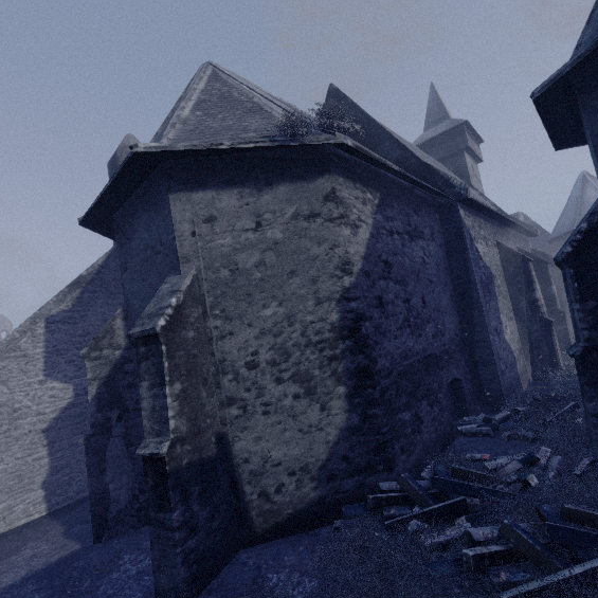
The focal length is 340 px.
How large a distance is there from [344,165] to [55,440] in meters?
11.2

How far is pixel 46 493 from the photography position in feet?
32.2

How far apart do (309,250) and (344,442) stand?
3.79 meters

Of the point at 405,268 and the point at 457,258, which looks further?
the point at 457,258

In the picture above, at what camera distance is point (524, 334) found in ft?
43.5

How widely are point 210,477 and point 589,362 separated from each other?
7.07m

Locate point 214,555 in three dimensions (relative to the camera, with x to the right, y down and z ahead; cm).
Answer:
(-136, 413, 547)

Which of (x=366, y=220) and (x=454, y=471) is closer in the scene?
(x=454, y=471)

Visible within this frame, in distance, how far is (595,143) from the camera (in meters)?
6.13

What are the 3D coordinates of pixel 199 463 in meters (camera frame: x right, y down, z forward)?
(-1.63, 2.71, 5.63)

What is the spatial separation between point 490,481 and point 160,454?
18.1ft

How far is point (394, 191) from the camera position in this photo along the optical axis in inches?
359

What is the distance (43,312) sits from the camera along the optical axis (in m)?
10.7

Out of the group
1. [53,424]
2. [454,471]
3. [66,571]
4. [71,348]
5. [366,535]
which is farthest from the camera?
[71,348]

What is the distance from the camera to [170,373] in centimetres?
552

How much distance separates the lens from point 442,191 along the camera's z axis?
11.3 meters

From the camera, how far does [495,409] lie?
10.5 m

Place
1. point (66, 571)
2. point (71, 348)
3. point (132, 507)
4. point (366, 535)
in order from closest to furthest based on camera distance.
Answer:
point (366, 535) → point (66, 571) → point (132, 507) → point (71, 348)

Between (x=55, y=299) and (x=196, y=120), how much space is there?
24.8ft

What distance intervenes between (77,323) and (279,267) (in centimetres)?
833

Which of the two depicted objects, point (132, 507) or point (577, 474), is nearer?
point (577, 474)

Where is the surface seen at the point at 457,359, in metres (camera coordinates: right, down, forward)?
(4.89, 1.85, 10.18)

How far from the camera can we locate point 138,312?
803cm
